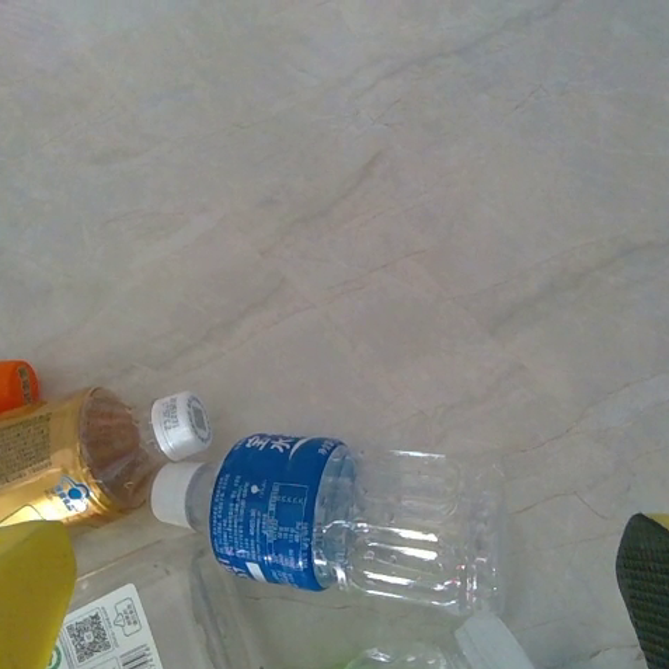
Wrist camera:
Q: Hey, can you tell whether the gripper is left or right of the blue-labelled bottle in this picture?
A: right
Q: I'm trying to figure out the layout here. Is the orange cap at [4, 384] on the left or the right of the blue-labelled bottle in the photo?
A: left
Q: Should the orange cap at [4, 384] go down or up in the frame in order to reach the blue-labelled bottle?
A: down
